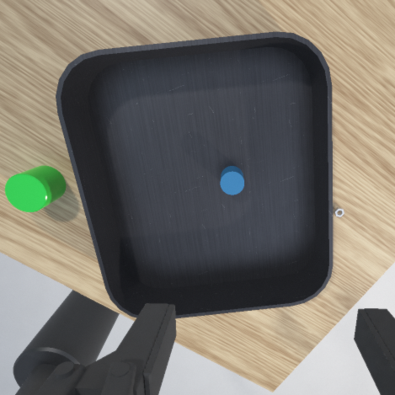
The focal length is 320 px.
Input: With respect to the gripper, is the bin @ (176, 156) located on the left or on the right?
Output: Left
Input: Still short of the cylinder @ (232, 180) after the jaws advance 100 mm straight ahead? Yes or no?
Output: Yes
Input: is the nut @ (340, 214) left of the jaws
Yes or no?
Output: No
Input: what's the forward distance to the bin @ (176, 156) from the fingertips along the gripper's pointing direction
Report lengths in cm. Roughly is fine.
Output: 24 cm
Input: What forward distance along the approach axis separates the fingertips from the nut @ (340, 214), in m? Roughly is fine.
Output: 0.25 m
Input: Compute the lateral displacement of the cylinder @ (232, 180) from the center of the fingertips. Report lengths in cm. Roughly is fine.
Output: 2 cm left
